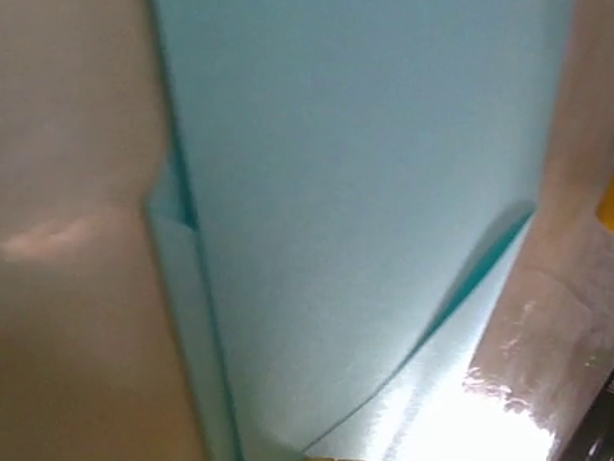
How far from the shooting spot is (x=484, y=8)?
0.10 m

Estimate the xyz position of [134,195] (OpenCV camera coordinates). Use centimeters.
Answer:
(-1.5, -0.3, 5.7)

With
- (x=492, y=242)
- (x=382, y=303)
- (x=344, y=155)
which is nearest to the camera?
(x=344, y=155)

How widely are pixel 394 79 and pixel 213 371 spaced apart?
4.3cm

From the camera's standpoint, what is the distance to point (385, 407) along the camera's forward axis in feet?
0.37

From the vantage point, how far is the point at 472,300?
5.17 inches

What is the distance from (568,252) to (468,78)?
0.10m

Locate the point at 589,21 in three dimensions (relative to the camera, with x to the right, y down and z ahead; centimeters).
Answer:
(6.0, -4.4, 13.4)

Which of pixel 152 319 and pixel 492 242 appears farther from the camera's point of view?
pixel 492 242

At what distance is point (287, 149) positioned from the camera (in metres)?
0.07

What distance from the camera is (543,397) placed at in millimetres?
229

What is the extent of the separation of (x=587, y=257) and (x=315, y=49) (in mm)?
171

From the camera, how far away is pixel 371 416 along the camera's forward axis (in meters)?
0.11

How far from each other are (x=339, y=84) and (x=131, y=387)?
40 millimetres

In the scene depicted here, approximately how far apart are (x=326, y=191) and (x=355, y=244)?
0.039ft

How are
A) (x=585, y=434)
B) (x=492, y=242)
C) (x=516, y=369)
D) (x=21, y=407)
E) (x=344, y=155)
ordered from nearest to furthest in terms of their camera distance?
(x=21, y=407) → (x=344, y=155) → (x=492, y=242) → (x=516, y=369) → (x=585, y=434)

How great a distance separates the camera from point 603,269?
237 mm

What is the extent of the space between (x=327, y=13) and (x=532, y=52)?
61 mm

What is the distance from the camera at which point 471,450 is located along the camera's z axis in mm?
171

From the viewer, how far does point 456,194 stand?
0.355 feet

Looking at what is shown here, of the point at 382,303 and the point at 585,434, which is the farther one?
the point at 585,434

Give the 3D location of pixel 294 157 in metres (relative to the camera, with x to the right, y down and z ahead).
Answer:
(-0.001, -0.008, 0.071)

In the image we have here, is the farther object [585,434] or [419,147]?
[585,434]
